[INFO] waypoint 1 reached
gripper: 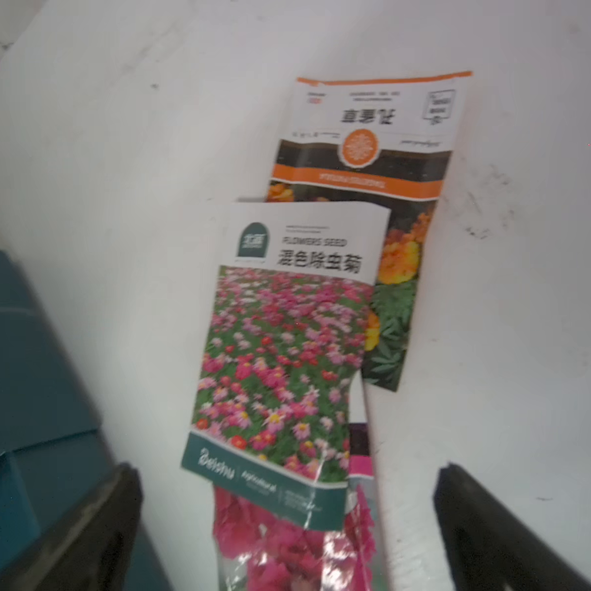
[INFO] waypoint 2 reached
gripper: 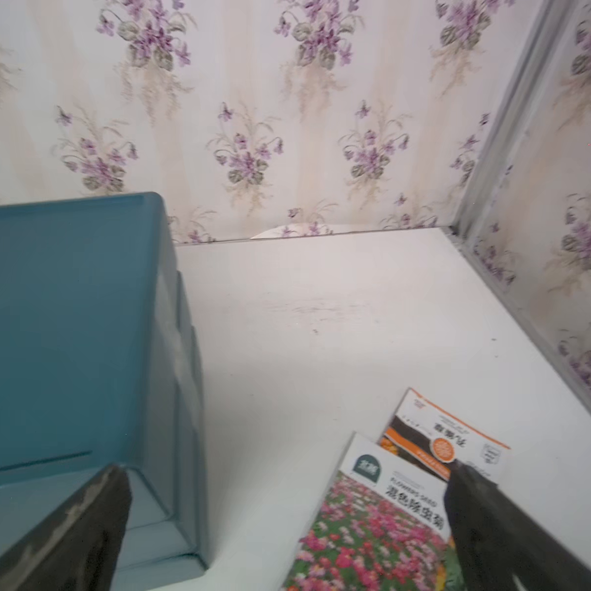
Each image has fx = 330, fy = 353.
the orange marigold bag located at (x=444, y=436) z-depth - 36.7 cm
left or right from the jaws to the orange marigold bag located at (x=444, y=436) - Right
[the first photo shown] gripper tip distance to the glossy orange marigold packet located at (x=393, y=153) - 18.3 cm
